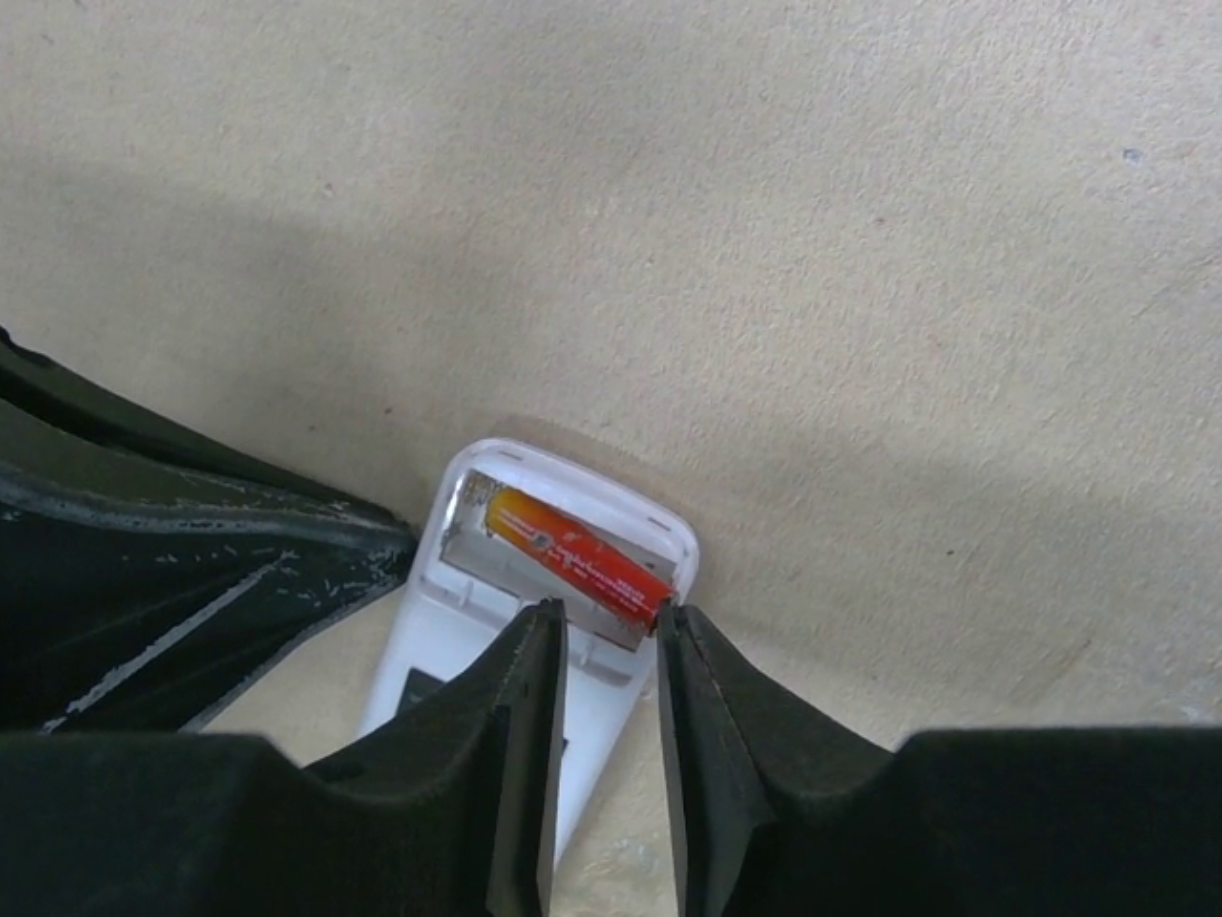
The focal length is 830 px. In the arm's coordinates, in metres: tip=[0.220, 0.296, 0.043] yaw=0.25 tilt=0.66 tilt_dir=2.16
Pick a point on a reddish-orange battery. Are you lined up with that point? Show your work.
Reddish-orange battery: at (548, 535)
Going straight down, the gripper lands at: (631, 589)
Gap right in the picture ≈ -0.017 m
Gap up in the picture ≈ 0.010 m
Picture right, in the arm's axes = (cos(yaw), sin(yaw)) = (cos(0.25), sin(0.25)) = (0.969, 0.247)
Picture up, in the arm's axes = (-sin(yaw), cos(yaw)) = (-0.247, 0.969)
Move = gap right × picture right + gap up × picture up = -0.017 × (0.969, 0.247) + 0.010 × (-0.247, 0.969) = (-0.019, 0.005) m
New position = tip + move = (0.220, 0.296) + (-0.019, 0.005) = (0.201, 0.301) m
Distance to move = √((-0.019)² + 0.005²) = 0.01965 m
Lined up (within 0.02 m)? 0.01965 < 0.02, so yes
